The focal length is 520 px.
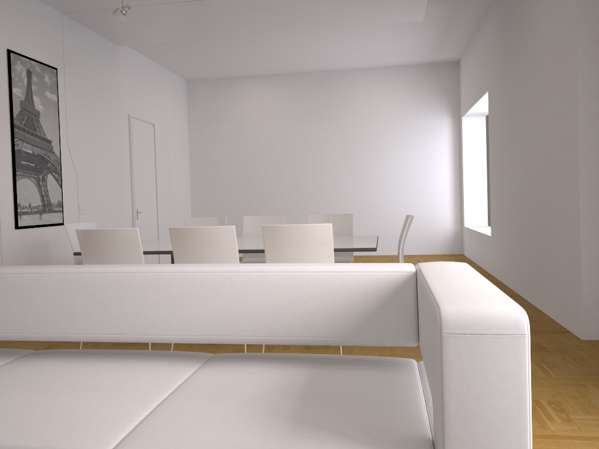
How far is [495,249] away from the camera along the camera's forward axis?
6.71 meters

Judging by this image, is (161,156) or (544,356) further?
(161,156)

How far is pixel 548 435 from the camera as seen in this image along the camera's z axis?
232 cm

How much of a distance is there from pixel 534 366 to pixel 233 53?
6.80 meters

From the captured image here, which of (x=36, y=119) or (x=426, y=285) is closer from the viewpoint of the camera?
(x=426, y=285)

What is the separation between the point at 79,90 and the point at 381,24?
3.87m

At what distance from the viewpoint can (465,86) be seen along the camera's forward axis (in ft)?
28.7

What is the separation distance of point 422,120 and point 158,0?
543 centimetres

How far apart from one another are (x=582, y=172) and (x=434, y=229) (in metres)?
5.84

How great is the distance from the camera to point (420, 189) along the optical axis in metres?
9.57

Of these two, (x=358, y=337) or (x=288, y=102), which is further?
(x=288, y=102)

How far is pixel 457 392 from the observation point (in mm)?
1069

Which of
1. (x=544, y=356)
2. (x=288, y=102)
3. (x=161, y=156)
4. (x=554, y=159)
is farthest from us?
(x=288, y=102)

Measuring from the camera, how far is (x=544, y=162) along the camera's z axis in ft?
15.0

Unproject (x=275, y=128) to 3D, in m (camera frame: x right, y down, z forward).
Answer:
(-0.47, -1.64, 9.96)

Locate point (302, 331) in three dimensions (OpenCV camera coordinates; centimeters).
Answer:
(1, 40, 174)

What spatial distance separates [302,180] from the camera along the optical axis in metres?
9.91

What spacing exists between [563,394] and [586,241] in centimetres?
141

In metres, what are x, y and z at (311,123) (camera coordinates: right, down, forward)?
(0.23, -1.72, 9.85)

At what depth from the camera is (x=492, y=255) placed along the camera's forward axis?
6.86 m

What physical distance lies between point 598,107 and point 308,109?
6.56m

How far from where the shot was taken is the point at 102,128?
22.3 feet

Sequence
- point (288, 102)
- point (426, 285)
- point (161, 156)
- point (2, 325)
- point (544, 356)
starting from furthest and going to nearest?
point (288, 102), point (161, 156), point (544, 356), point (2, 325), point (426, 285)
